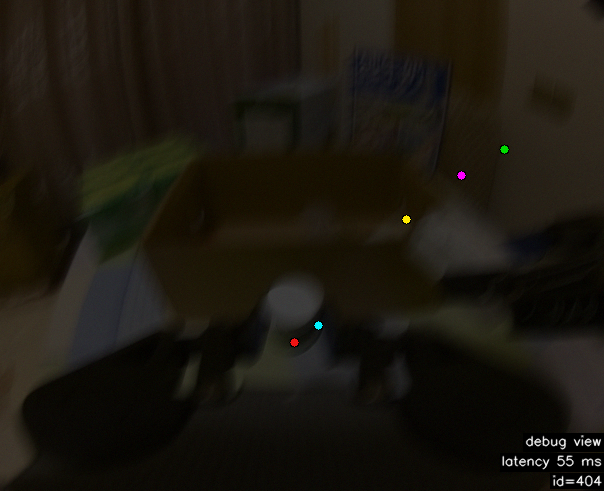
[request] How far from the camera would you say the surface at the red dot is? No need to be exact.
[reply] 14 cm
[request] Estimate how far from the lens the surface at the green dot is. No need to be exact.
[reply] 76 cm
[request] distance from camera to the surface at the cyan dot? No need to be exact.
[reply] 14 cm
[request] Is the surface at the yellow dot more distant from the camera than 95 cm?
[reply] nope
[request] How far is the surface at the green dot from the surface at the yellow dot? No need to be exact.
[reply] 74 cm
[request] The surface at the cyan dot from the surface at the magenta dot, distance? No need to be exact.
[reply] 86 cm
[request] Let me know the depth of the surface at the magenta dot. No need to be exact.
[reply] 78 cm
